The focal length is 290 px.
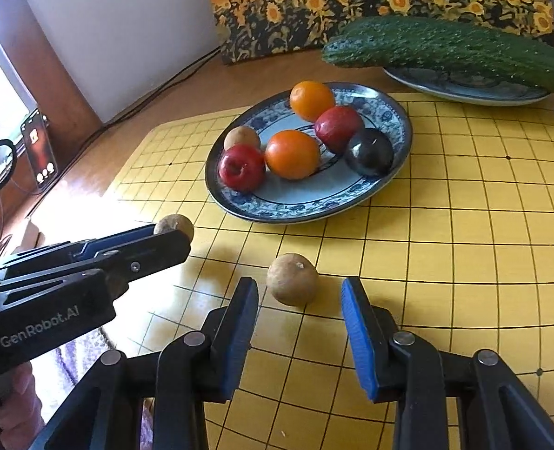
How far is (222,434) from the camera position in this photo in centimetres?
11.0

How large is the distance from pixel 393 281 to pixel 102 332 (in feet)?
0.64

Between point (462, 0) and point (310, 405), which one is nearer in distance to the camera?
point (310, 405)

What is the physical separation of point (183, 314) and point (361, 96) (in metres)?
0.20

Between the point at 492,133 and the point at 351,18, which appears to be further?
the point at 351,18

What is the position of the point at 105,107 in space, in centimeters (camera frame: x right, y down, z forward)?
(-35.1, -22.8, 46.6)

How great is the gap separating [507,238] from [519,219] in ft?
0.05

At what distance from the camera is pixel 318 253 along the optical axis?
152 millimetres

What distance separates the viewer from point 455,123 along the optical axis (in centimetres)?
17.2

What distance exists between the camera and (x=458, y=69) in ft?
0.53

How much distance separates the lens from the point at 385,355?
2.82 inches

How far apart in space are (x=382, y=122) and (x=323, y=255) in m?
0.11

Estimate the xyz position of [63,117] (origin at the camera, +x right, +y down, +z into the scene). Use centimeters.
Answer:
(-43.4, -20.5, 42.5)

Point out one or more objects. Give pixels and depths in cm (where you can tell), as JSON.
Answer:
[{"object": "phone", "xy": [39, 152]}, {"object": "blue-patterned plate", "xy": [301, 206], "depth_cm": 16.9}]

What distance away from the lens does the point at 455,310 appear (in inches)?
4.27

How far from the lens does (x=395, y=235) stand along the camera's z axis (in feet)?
0.47

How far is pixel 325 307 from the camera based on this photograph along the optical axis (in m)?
0.13

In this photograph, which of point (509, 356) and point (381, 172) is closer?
point (509, 356)
